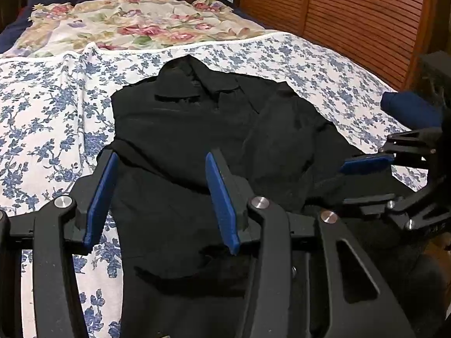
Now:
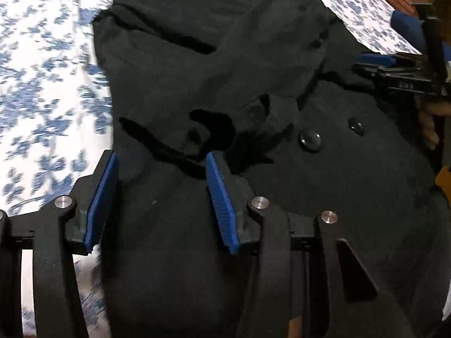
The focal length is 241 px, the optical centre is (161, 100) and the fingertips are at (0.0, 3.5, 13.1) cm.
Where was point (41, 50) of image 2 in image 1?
[50, 178]
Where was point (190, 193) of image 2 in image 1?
[195, 316]
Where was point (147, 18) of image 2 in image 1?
[149, 157]
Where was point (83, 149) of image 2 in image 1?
[99, 288]
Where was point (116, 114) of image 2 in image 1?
[126, 264]
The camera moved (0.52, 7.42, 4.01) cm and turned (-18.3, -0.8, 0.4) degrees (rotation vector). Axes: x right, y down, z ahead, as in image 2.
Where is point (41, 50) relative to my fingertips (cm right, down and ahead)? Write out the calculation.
Same point in image 1: (50, 178)
Lens distortion: too large to triangulate
Estimated depth ≈ 27.0 cm
Right of the camera ≈ -15.1 cm
Down from the camera ≈ -6.2 cm
Offset = (right, down, depth) - fingertips = (-15.1, -6.2, 27.0) - (0.0, 3.5, 13.1) = (-15.1, -9.7, 13.9) cm
Would the fingertips close on that exact spot? no
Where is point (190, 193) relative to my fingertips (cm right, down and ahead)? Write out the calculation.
Same point in image 1: (195, 316)
Lens distortion: too large to triangulate
Estimated depth ≈ 13.6 cm
Right of the camera ≈ 1.7 cm
Down from the camera ≈ 5.6 cm
Offset = (right, down, depth) - fingertips = (1.7, 5.6, 13.6) - (0.0, 3.5, 13.1) = (1.7, 2.1, 0.5) cm
Would the fingertips close on that exact spot? no
